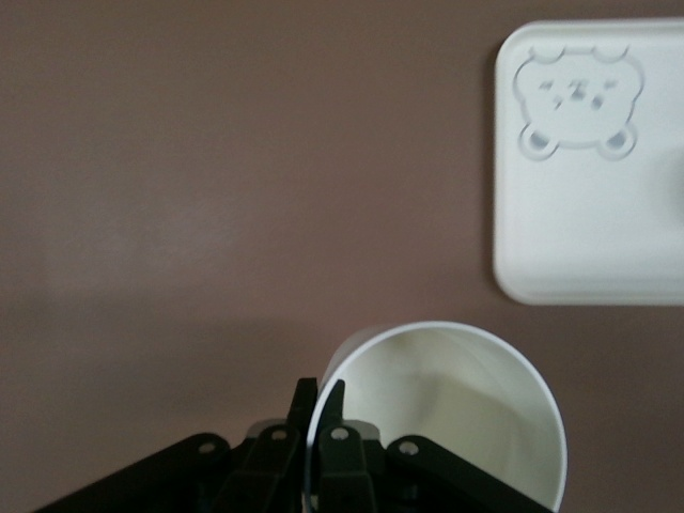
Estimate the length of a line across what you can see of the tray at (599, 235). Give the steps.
Actual size ~ 22.5 cm
Edge pixels: (588, 21), (588, 305)
Size in pixels = 305 - 21 = 284 px
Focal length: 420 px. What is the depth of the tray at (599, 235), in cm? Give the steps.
Distance from the camera = focal length * actual size / size in pixels = 420 * 22.5 / 284 = 33.3 cm
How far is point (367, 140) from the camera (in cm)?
34.3
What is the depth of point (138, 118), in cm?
34.9
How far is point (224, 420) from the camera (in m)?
0.35
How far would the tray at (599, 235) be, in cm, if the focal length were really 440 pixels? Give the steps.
Distance from the camera = focal length * actual size / size in pixels = 440 * 22.5 / 284 = 34.9 cm
